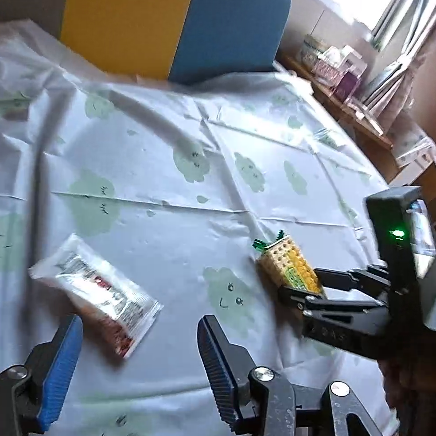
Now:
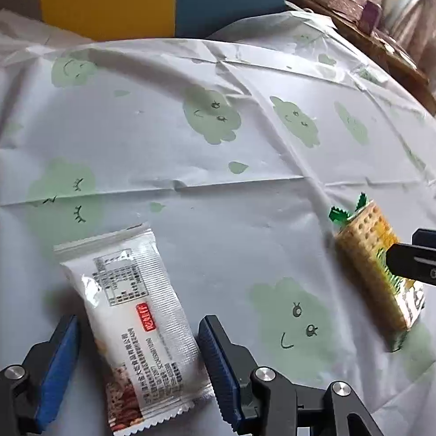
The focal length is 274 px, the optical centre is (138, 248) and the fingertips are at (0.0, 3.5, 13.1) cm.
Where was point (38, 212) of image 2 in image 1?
[77, 202]
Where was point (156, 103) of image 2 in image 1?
[155, 145]
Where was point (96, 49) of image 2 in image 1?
[116, 91]
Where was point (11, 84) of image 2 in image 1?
[52, 105]
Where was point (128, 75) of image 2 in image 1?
[137, 118]
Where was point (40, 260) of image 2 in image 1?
[77, 232]
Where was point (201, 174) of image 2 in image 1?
[180, 199]
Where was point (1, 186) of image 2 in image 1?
[50, 179]
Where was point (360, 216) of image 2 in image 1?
[276, 246]
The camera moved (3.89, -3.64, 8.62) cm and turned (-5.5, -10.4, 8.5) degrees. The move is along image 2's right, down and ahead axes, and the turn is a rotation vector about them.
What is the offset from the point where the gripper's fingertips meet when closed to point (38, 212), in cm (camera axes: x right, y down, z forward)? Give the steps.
Match in image 1: (77, 202)
Lens distortion: small
Without the rotation = (77, 202) rotated by (5.5, 10.4, -8.5) degrees = (119, 182)
Disparity in x = 119 − 38 = 81 px
Pixels from centre = 119 − 138 = -19 px
Depth = (focal length × move right − pixels from centre × move ahead) ÷ disparity = (274 × 3.89 − (-19) × 8.62) ÷ 81 = (1065.86 − (-163.78)) ÷ 81 = 1229.64 ÷ 81 = 15.2 cm
Right of the camera ≈ -5.8 cm
Down from the camera ≈ -2.1 cm
Offset = (right, down, depth) − fingertips = (-5.8, -2.1, 15.2) − (0.0, 3.5, 13.1) = (-5.8, -5.6, 2.1) cm
Between the fingers? no
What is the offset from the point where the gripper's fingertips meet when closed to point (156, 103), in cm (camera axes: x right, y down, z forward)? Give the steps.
Match in image 1: (155, 145)
Lens distortion: noticeable, but triangulation still works here
Without the rotation = (155, 145) rotated by (5.5, 10.4, -8.5) degrees = (189, 106)
Disparity in x = 189 − 156 = 33 px
Pixels from centre = 189 − 138 = 51 px
Depth = (focal length × move right − pixels from centre × move ahead) ÷ disparity = (274 × 3.89 − 51 × 8.62) ÷ 33 = (1065.86 − 439.62) ÷ 33 = 626.24 ÷ 33 = 19.0 cm
Right of the camera ≈ 1.4 cm
Down from the camera ≈ -11.2 cm
Offset = (right, down, depth) − fingertips = (1.4, -11.2, 19.0) − (0.0, 3.5, 13.1) = (1.4, -14.7, 5.9) cm
Between the fingers? no
